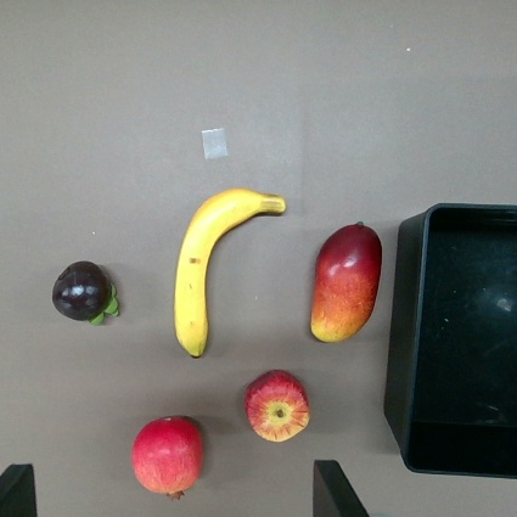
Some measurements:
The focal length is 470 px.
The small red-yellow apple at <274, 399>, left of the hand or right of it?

Right

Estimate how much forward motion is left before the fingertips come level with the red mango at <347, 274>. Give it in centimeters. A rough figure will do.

29 cm

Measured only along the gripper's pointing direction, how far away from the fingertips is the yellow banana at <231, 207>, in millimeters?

319 mm

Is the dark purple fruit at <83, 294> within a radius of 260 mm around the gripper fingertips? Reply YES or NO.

NO

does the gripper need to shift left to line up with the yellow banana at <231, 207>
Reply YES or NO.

NO

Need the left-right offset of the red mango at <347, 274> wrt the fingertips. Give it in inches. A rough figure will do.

6 in right

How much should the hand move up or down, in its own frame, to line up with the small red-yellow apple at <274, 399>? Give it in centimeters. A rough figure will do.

7 cm down

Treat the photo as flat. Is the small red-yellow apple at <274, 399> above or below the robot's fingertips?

Above

